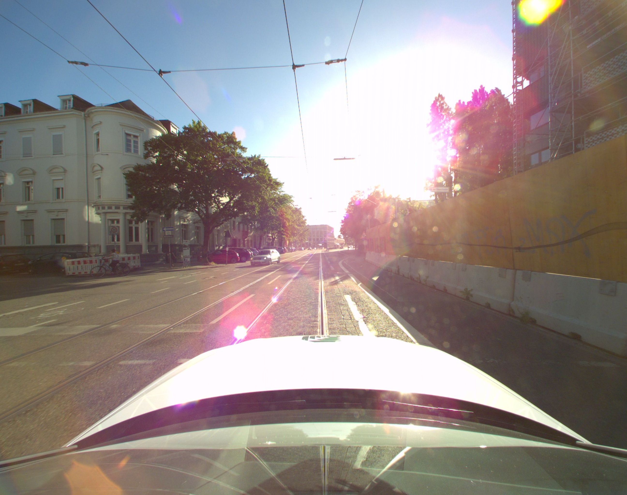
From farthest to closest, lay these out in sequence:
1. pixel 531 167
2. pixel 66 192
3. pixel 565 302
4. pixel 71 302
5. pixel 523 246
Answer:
pixel 66 192
pixel 71 302
pixel 523 246
pixel 531 167
pixel 565 302

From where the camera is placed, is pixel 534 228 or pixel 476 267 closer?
pixel 534 228

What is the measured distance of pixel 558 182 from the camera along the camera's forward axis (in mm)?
4090

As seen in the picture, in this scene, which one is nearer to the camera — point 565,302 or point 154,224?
point 565,302

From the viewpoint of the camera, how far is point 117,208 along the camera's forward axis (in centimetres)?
1943

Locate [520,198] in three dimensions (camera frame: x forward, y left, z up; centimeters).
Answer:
(491, -423, 99)

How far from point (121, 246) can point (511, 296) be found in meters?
25.2

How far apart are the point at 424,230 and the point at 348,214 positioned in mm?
44757

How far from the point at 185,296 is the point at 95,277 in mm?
11306

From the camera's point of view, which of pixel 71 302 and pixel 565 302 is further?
pixel 71 302

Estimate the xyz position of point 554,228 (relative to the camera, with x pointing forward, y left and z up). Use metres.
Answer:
(4.23, -4.27, 0.31)

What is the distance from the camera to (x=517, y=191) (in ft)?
16.3

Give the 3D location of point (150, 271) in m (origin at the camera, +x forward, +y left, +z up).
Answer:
(16.58, 11.82, -1.79)

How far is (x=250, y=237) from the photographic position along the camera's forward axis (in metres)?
50.5

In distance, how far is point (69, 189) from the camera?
1973 centimetres

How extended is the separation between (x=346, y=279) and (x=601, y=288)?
25.0ft

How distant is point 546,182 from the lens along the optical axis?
4314 mm

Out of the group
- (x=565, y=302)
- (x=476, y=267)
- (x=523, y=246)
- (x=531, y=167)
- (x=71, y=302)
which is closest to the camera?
(x=565, y=302)

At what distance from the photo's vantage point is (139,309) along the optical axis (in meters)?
5.96

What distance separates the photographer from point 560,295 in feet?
13.6

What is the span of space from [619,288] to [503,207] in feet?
8.18

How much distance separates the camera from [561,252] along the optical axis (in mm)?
4161

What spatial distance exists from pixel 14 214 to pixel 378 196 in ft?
129
